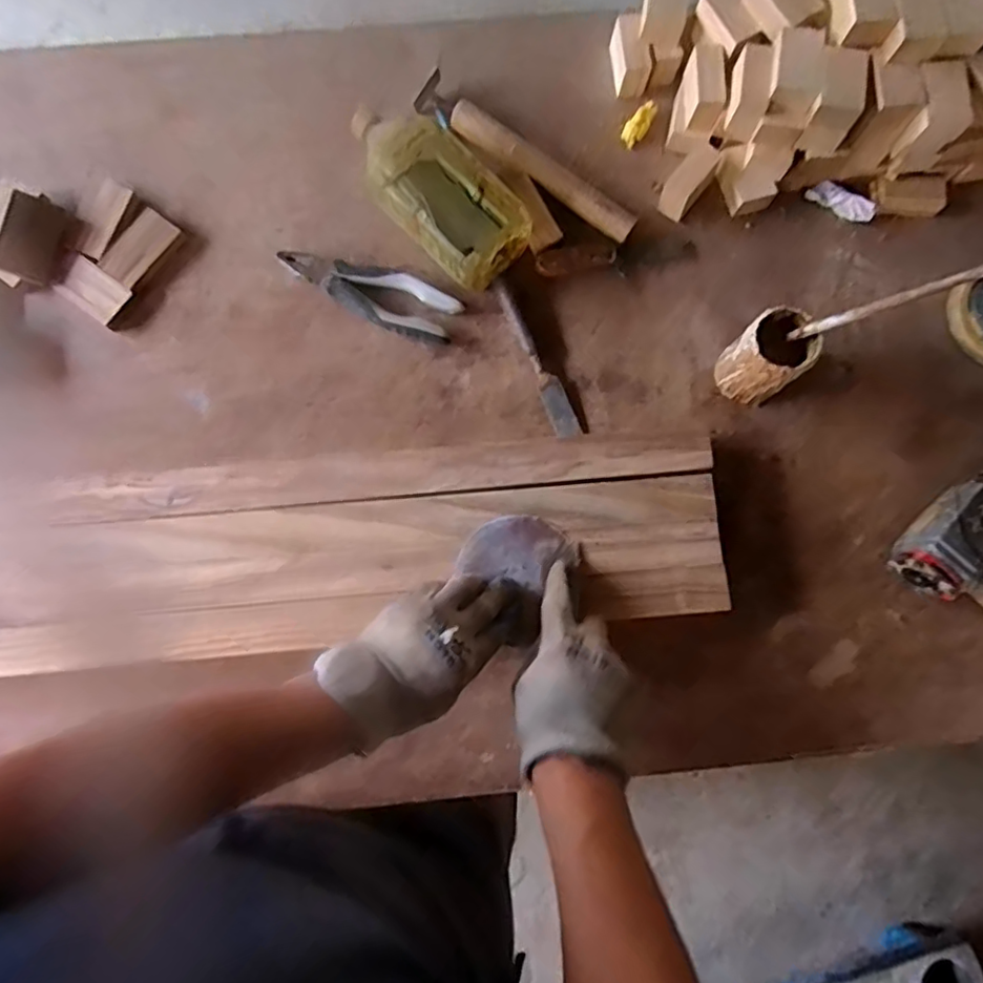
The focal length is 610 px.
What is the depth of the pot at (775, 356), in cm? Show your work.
Opposite edges: (719, 392), (810, 319)
Actual size across the line of sight ≈ 11.1 cm
Size in the image = √((810 − 719)² + (392 − 319)²) = 117 px
Depth = focal length × actual size ÷ size in the image = 610 × 11.1 ÷ 117 = 57.9 cm
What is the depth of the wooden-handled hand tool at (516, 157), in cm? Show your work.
Opposite edges: (423, 87), (626, 238)
Actual size across the line of sight ≈ 26.9 cm
Size in the image = √((626 − 423)² + (238 − 87)²) = 253 px
Depth = focal length × actual size ÷ size in the image = 610 × 26.9 ÷ 253 = 64.9 cm
